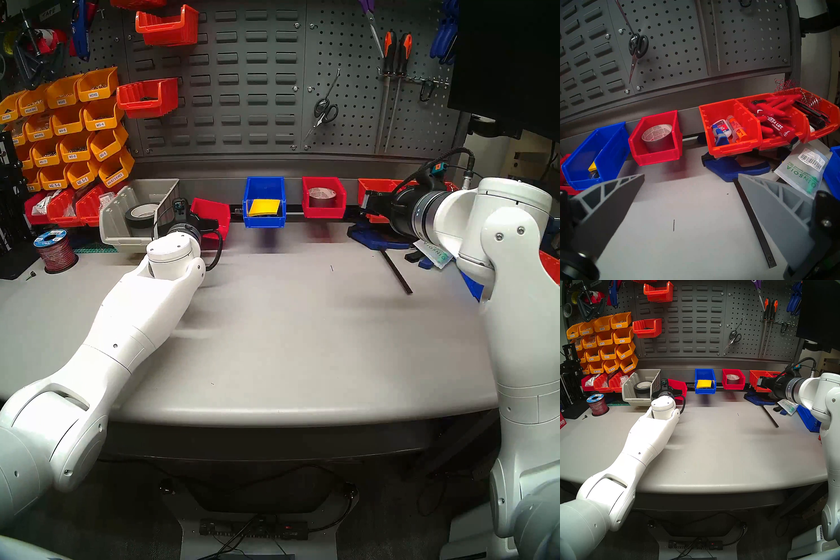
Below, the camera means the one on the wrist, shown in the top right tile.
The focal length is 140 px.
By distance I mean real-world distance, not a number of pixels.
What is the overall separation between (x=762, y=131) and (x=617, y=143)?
0.339 metres

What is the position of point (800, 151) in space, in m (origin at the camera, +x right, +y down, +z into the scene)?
(0.243, 0.028, 0.316)

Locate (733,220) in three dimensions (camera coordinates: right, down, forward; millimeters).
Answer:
(67, 159, 262)

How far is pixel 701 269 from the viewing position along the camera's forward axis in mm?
195

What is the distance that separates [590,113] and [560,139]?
1.091ft

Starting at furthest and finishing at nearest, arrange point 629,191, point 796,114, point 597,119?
point 597,119 > point 796,114 > point 629,191

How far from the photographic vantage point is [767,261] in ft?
0.604

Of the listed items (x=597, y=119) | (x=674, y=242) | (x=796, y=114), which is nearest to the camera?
(x=674, y=242)

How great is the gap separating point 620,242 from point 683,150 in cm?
32.2

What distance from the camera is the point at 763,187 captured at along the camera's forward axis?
8.0cm

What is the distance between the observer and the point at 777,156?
37.6cm

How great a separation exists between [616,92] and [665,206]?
0.336 m

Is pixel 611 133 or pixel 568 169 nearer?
pixel 568 169

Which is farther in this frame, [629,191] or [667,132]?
[667,132]

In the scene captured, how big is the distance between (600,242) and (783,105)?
1.156 ft

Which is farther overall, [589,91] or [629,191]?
[589,91]

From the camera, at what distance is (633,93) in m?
0.367

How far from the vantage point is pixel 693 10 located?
0.916ft

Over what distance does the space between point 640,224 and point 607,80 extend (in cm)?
38.0

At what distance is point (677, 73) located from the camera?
0.355 meters

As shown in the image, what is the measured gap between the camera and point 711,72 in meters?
0.358

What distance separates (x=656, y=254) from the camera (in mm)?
223

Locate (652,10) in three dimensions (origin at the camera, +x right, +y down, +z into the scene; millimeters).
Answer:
(-110, -309, 267)
